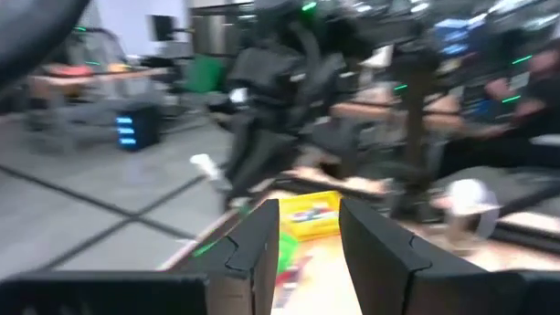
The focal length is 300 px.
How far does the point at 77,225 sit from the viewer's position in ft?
7.022

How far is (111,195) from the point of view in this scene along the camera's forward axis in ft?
8.404

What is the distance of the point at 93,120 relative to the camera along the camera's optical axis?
3.980 metres

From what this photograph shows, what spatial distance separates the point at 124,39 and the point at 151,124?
1.555m

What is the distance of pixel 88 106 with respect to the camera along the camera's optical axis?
12.204 feet

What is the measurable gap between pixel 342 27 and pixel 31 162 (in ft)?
12.957

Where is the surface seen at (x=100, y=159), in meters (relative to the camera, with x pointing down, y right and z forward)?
(0.022, -1.995, 3.310)

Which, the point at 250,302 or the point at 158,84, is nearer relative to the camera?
the point at 250,302

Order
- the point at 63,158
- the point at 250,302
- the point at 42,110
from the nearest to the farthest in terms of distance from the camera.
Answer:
the point at 250,302 < the point at 63,158 < the point at 42,110

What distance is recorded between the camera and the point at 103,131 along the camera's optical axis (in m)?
4.073

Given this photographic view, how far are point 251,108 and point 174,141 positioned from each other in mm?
3884

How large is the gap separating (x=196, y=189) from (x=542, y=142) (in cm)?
257.3

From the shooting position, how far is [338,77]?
1.098ft

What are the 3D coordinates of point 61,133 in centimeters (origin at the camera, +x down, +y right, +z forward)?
(-27.3, -251.4, 342.2)

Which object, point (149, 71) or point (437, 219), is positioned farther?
point (149, 71)

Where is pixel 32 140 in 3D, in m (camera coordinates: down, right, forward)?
(-0.221, -3.162, 3.798)

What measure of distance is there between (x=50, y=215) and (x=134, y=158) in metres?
1.181

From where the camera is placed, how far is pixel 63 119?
3430 mm

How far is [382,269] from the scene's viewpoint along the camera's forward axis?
0.072m

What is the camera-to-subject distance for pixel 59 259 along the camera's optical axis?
1.812 m

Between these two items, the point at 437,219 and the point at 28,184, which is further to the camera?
the point at 28,184

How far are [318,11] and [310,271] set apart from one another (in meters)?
0.446

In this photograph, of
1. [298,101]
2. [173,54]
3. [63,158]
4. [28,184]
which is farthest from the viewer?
[173,54]
